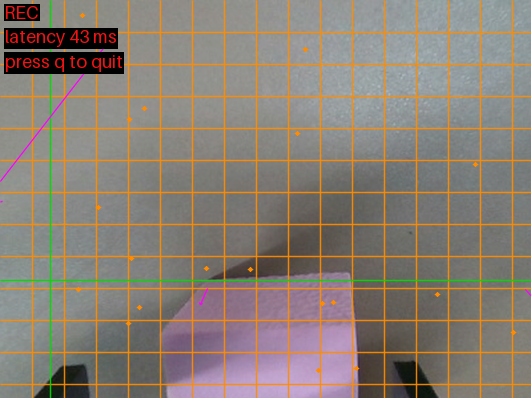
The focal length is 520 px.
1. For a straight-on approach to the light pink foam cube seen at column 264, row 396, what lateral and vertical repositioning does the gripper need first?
right 0.7 cm; down 0.0 cm
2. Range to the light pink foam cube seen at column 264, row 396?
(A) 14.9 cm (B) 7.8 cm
(A) 14.9 cm
